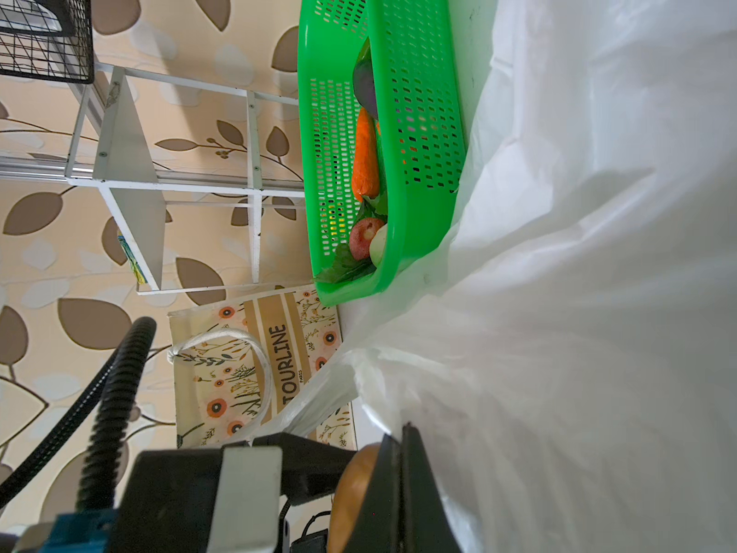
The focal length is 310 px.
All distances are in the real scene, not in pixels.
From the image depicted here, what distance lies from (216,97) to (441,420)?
71.9 centimetres

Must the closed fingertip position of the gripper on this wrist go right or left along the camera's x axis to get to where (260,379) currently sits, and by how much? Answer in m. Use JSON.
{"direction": "left", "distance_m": 0.196}

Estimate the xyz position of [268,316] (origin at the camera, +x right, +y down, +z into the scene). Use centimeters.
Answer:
(-19.4, 7.4, 64.3)

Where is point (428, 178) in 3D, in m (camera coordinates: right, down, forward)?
(0.046, -0.069, 0.226)

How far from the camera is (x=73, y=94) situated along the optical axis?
0.60m

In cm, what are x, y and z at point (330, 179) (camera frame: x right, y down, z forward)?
(-5.1, -12.8, 44.1)

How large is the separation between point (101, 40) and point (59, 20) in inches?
8.92

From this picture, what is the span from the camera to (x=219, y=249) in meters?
0.86

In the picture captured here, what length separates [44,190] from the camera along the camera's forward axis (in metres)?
0.78

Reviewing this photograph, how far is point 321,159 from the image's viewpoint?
0.44 m

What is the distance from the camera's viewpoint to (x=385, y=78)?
20.5 centimetres

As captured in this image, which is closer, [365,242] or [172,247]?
[365,242]

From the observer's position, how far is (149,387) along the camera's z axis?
29.37 inches

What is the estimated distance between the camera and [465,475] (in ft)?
0.32

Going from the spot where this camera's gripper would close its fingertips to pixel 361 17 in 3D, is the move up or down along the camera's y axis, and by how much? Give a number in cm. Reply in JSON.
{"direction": "up", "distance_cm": 36.4}

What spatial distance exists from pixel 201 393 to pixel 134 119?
1.369 feet

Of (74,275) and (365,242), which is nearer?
(365,242)

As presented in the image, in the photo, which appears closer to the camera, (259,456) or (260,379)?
(259,456)

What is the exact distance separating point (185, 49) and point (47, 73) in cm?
22.5

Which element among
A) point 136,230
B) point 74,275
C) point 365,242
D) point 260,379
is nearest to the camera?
point 365,242

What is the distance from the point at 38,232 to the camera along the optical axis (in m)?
0.75

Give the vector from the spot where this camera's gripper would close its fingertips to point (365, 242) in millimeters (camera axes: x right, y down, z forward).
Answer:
(-10, -88, 289)

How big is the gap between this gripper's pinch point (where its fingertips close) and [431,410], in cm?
1.7

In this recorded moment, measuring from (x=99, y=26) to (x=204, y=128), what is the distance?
0.727 ft

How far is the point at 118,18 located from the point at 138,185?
27.0 cm

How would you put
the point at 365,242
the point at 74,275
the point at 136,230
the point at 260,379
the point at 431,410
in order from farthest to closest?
1. the point at 74,275
2. the point at 260,379
3. the point at 136,230
4. the point at 365,242
5. the point at 431,410

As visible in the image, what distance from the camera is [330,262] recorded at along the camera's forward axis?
42.7cm
